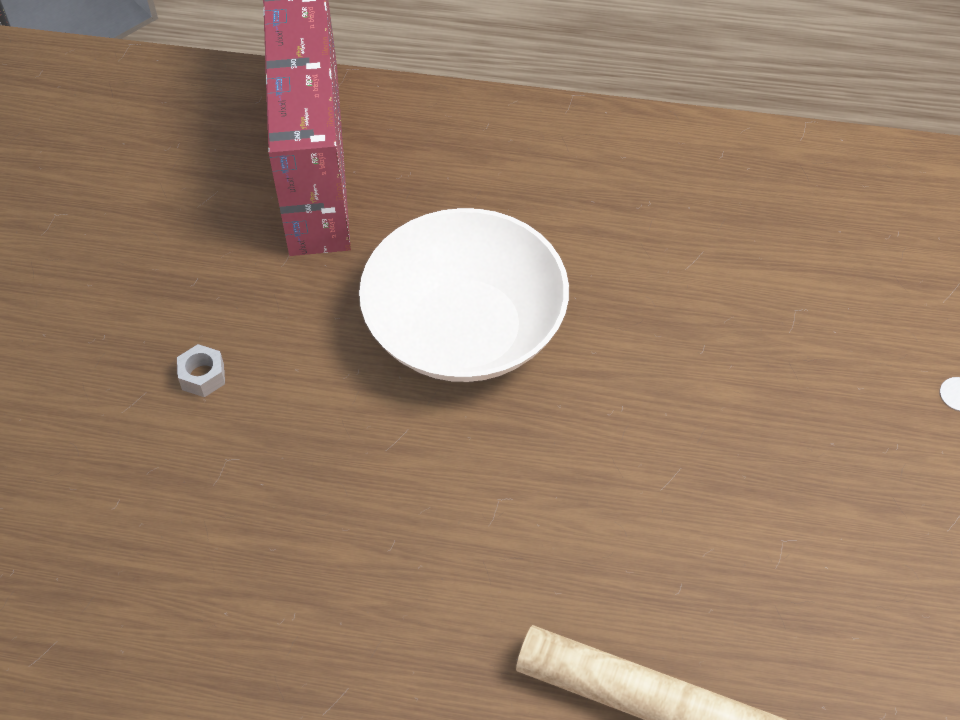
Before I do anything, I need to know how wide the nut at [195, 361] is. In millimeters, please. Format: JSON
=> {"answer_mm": 26}
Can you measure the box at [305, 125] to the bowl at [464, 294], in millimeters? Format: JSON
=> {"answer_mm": 142}
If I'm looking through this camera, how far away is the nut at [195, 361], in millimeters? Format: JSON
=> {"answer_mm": 835}
